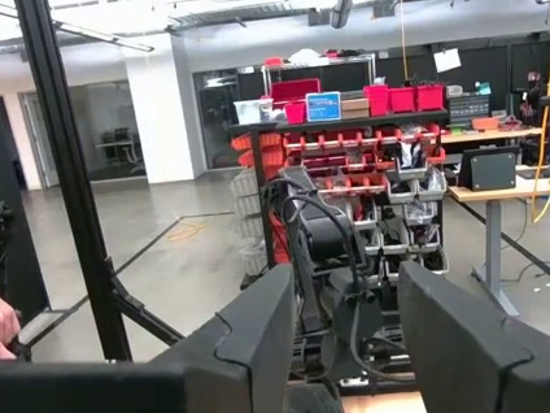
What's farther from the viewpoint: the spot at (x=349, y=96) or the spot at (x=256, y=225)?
spot at (x=256, y=225)
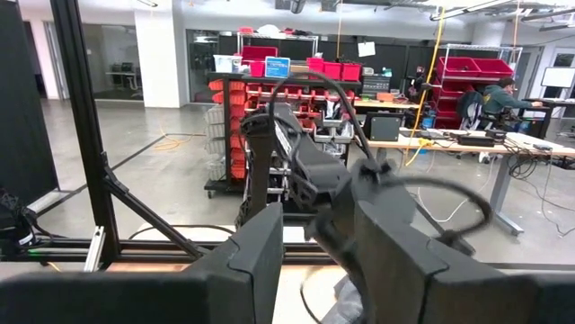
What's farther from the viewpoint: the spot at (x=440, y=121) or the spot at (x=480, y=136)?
spot at (x=440, y=121)
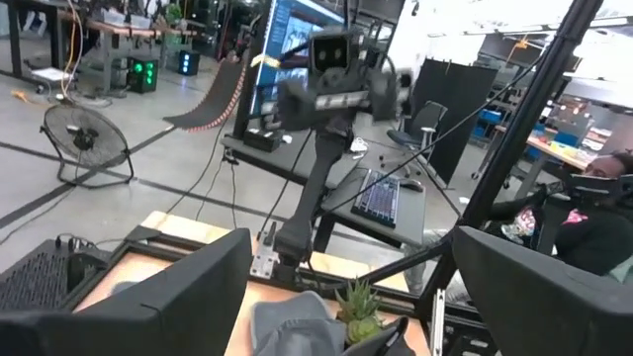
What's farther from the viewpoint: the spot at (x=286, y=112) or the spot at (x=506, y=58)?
spot at (x=506, y=58)
